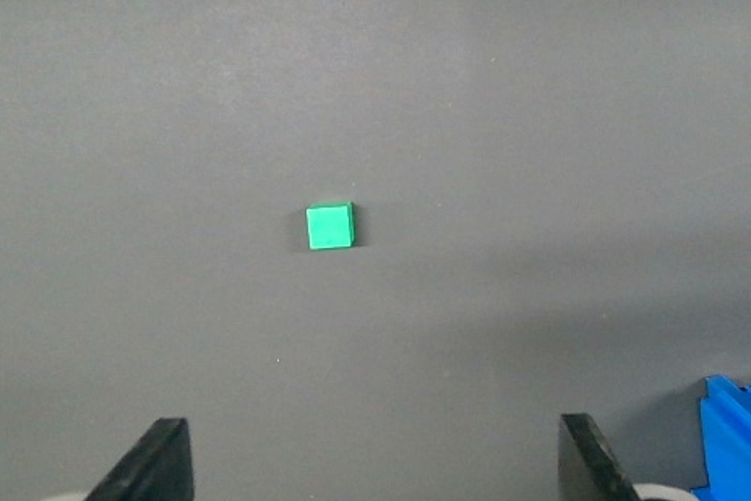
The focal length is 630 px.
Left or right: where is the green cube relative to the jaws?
left

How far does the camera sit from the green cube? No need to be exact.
about 54 centimetres

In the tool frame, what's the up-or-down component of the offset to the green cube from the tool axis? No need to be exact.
up 2 centimetres

